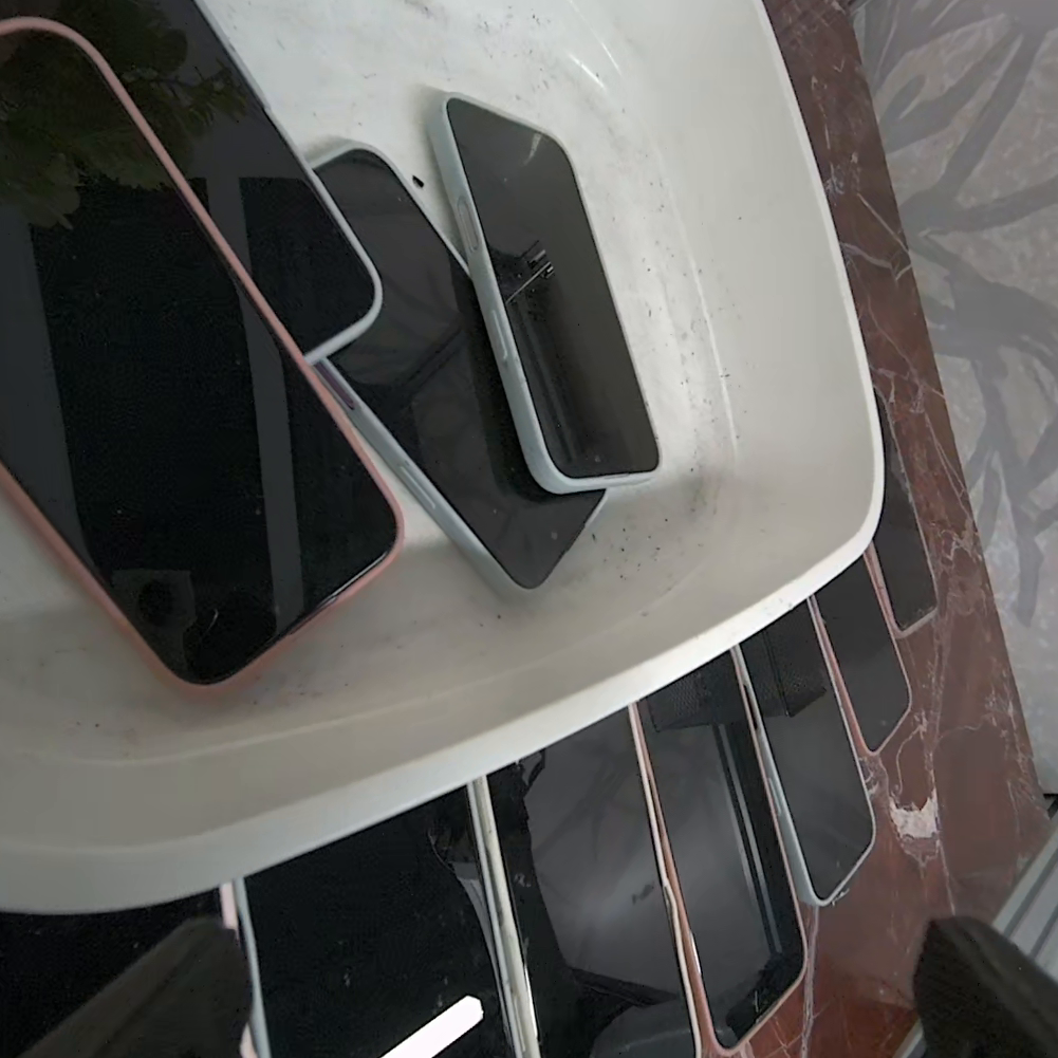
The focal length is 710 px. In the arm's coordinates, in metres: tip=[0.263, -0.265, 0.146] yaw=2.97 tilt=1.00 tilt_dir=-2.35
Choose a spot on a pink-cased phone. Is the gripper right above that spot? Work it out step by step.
Pink-cased phone: pixel (16, 25)
Going straight down, the gripper lands at: (262, 876)
Error right in the image ≈ -0.085 m
Error up in the image ≈ 0.182 m
Image right, in the arm's axes = (cos(yaw), sin(yaw)) = (cos(2.97), sin(2.97)) = (-0.985, 0.171)
Image up, in the arm's axes = (-sin(yaw), cos(yaw)) = (-0.171, -0.985)
Move = error right * image right + error up * image up = -0.085 * (-0.985, 0.171) + 0.182 * (-0.171, -0.985) = (0.053, -0.194) m
Goal = tip + move = (0.263, -0.265) + (0.053, -0.194) = (0.316, -0.459) m
Distance to move = sqrt(0.053^2 + (-0.194)^2) = 0.201 m
Lined up (within 0.02 m)? 0.201 >= 0.02, so no
